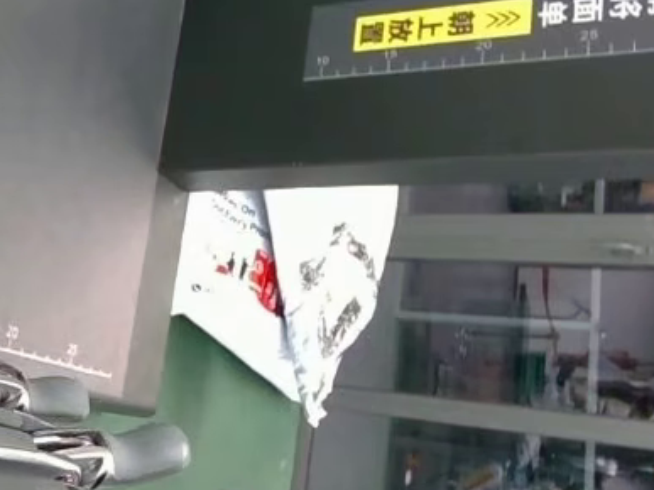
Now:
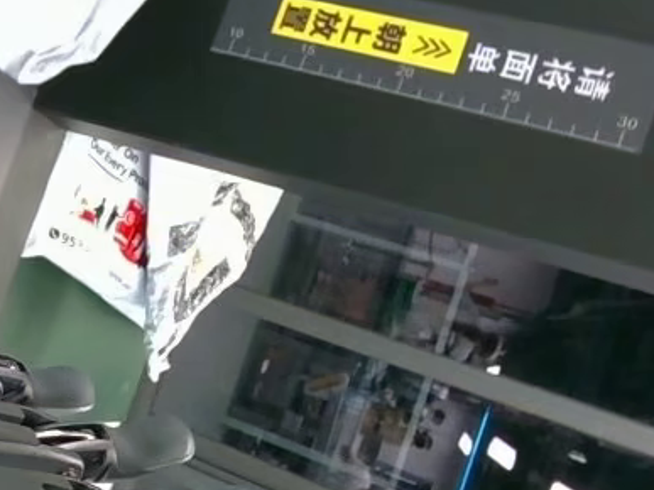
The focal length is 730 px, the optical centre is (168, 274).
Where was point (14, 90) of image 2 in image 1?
[142, 160]
